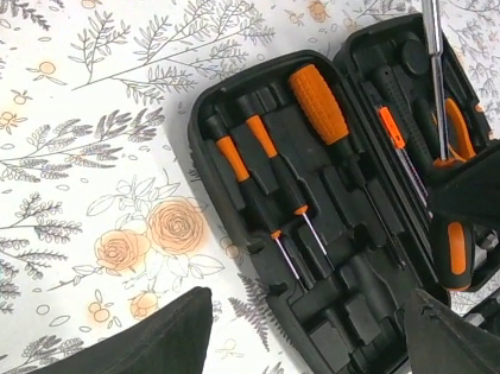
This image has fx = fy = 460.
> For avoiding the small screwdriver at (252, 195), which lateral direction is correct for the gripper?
right
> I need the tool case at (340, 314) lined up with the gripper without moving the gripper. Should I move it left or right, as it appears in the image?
left
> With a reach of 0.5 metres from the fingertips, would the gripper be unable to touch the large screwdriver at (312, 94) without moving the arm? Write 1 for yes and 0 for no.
0
